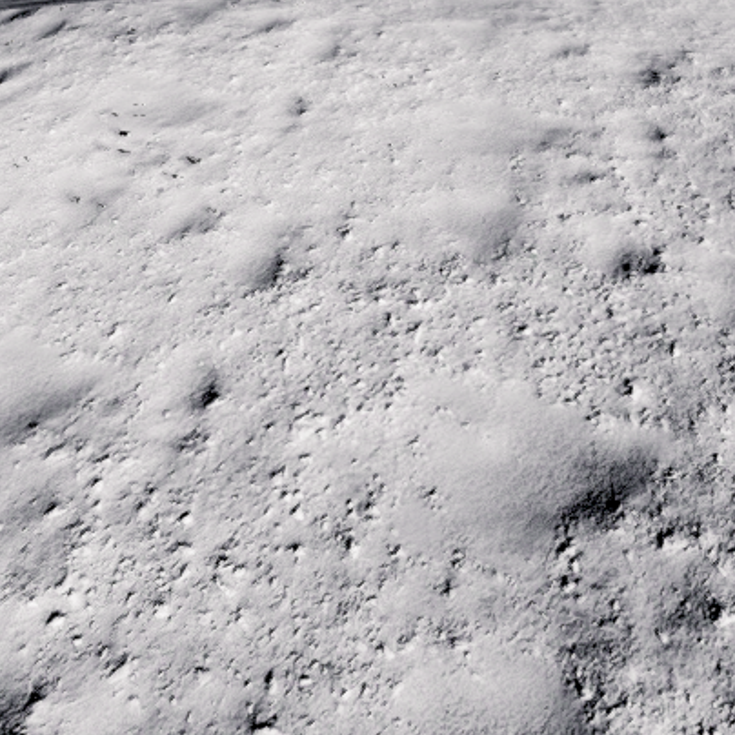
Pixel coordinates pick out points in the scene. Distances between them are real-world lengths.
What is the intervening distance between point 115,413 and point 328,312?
6.31 ft

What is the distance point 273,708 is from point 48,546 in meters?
1.78

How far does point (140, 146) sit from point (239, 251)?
2.22 m

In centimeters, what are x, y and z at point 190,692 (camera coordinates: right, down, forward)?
(-102, 180, 337)

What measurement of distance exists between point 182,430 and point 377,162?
3.71 meters

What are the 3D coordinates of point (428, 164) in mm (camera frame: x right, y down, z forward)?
(637, -2222, 6286)

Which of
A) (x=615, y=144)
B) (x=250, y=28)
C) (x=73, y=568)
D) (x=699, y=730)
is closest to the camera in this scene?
(x=699, y=730)

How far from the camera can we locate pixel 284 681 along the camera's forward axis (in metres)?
3.42

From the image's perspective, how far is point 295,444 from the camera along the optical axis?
4.25 m

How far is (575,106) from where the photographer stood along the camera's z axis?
712 cm

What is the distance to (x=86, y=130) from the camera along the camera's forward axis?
20.9 feet

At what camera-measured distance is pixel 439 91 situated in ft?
23.7

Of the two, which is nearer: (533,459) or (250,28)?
(533,459)

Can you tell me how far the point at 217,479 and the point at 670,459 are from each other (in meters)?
3.06

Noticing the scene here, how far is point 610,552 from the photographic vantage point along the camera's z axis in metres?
3.91

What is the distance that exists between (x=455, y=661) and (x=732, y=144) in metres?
6.37

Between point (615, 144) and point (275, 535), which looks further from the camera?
point (615, 144)

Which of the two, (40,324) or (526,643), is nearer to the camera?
(526,643)

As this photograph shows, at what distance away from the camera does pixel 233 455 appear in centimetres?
418

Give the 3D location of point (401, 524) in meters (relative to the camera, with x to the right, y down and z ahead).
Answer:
(0.19, 1.00, 3.98)

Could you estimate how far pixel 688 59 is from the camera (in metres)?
8.08

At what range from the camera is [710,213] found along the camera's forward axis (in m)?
6.06

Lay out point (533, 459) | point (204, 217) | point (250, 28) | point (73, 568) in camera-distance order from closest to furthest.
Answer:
point (73, 568) → point (533, 459) → point (204, 217) → point (250, 28)
